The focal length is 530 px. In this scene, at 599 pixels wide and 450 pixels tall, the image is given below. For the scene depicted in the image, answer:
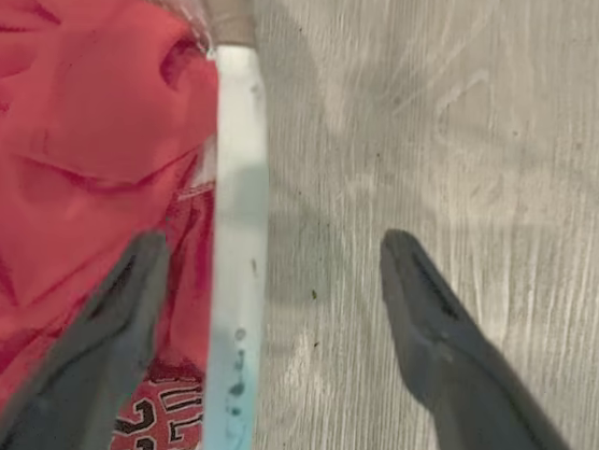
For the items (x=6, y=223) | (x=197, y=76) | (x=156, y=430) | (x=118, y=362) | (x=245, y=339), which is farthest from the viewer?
(x=156, y=430)

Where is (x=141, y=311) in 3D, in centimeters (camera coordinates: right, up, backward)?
(-2.8, -1.5, -9.3)

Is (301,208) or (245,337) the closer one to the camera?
(245,337)

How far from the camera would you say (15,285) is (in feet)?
0.690

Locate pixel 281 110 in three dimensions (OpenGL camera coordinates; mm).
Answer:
(-10, 61, -277)

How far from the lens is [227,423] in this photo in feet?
0.384

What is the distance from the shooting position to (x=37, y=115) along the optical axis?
18.4 cm

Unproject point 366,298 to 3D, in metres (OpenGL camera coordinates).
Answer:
(0.034, -0.037, -0.284)

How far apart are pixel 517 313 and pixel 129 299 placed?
0.777 ft

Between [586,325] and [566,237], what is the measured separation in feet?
0.148

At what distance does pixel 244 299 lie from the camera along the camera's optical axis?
0.386 feet

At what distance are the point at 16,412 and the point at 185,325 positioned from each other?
0.491ft

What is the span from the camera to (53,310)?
0.703 ft

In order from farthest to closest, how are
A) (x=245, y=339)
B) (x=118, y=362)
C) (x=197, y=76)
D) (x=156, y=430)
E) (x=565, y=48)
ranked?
(x=565, y=48)
(x=156, y=430)
(x=197, y=76)
(x=245, y=339)
(x=118, y=362)

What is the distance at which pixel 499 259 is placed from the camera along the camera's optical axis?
280 mm

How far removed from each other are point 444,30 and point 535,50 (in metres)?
0.047

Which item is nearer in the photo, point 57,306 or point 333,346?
point 57,306

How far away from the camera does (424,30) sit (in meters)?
0.271

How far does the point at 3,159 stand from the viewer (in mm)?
196

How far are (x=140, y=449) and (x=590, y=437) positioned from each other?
0.221m

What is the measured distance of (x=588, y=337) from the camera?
282 mm

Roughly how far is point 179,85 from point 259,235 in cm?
8.6

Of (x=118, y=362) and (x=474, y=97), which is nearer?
(x=118, y=362)
